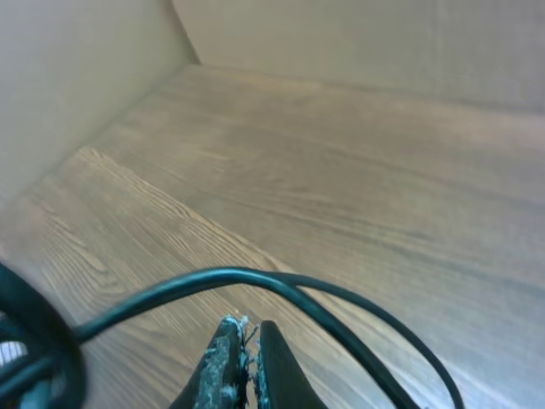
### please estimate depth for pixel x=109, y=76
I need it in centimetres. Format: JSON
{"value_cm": 92.5}

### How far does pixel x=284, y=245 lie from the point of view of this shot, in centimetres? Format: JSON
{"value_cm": 49.6}

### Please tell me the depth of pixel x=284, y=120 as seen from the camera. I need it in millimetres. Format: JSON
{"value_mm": 695}

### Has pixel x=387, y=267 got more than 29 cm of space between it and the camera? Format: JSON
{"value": true}

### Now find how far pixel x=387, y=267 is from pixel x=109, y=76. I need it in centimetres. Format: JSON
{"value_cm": 84.3}

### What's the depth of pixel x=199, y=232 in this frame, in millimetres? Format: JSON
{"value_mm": 566}

